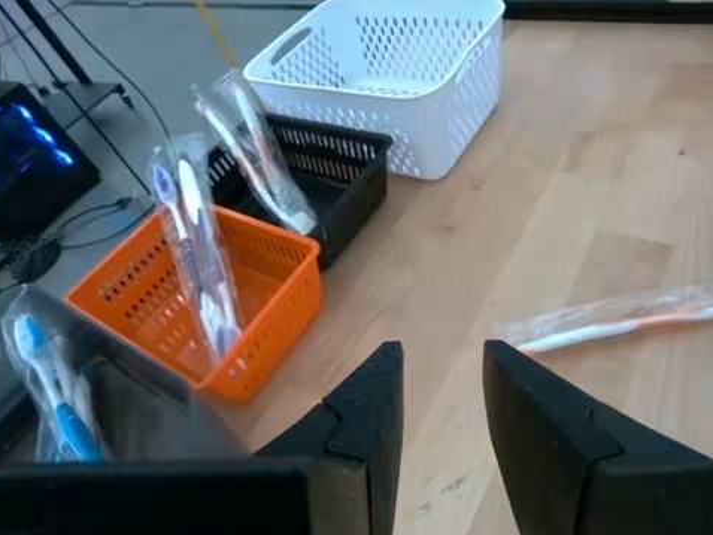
Input: What move do the gripper fingers need, in their own frame, to reach the black bin near (339, 155)? Use cm.
Output: 6 cm left, 1 cm up, 31 cm forward
Input: Does the orange bin near (154, 283) sit on the left-hand side of the gripper in this picture? (Y/N)
Output: Y
Input: Does the TCP fall short of the orange bin near (154, 283) after 40 cm along its heading? (Y/N)
Output: N
